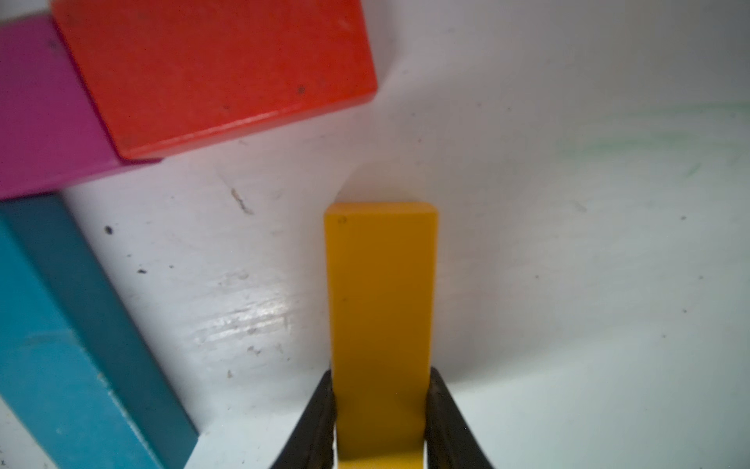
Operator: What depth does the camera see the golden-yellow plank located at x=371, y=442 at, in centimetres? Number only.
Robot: 7.8
